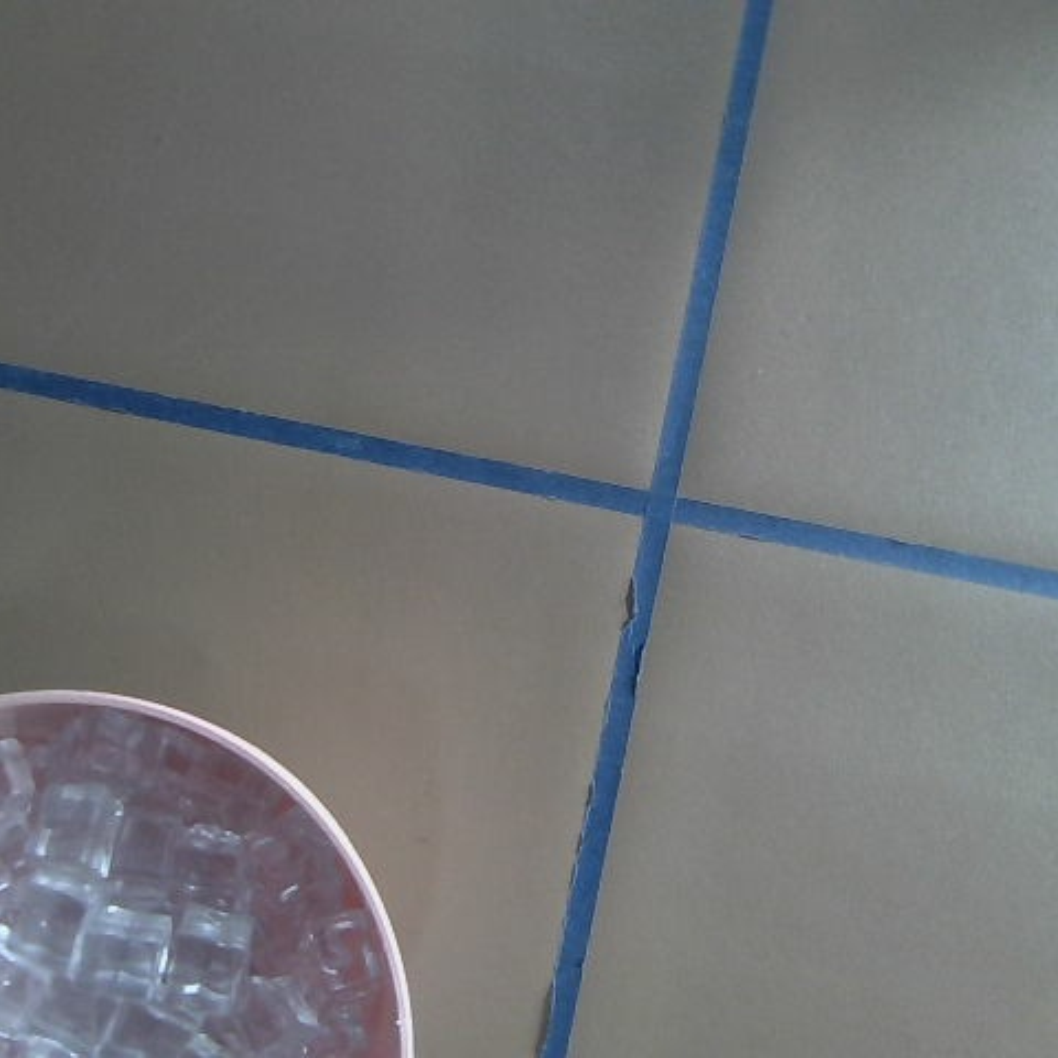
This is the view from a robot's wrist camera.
The depth of the ice at (120, 957) is 31.9 cm.
For the ice at (120, 957), the width is 2.8 cm.
